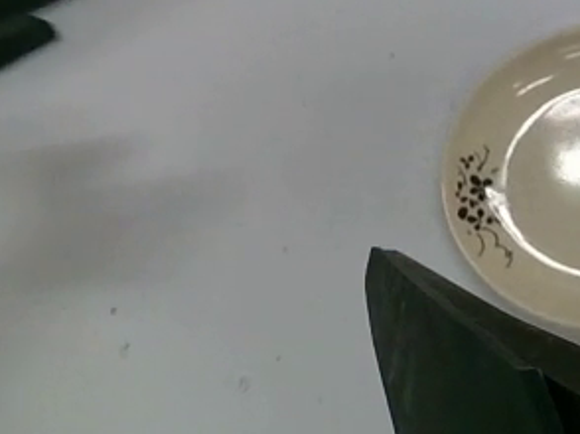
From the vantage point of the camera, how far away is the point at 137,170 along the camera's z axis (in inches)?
20.60

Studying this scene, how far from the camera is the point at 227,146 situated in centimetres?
49.7

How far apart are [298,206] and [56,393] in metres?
0.209

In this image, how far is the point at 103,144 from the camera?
53.9 cm

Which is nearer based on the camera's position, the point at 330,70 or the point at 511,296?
the point at 511,296

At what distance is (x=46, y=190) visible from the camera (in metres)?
0.553

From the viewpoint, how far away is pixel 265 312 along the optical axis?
465 millimetres

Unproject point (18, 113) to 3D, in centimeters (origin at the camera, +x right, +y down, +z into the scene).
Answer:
(-21.1, -8.0, 58.1)

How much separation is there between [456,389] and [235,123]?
40.1cm

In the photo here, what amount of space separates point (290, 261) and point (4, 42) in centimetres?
20.6

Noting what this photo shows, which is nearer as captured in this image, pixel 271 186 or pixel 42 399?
pixel 271 186

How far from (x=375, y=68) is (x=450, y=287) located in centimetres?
35.5

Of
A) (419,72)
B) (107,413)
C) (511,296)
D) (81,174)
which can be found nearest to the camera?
(511,296)

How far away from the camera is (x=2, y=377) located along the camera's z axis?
0.535 metres

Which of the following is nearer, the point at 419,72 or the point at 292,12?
the point at 419,72

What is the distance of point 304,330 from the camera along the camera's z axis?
1.486 ft

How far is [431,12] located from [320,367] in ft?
0.692

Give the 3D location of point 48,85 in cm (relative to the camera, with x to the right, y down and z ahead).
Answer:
(-18.4, -10.0, 57.4)

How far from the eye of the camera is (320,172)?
18.42 inches

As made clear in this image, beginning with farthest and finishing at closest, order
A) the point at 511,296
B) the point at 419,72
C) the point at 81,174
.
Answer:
the point at 81,174 → the point at 419,72 → the point at 511,296

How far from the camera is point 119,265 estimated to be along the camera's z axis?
513mm

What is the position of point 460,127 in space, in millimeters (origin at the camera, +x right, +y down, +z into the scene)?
(90, -49, 433)

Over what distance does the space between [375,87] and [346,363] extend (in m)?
0.158
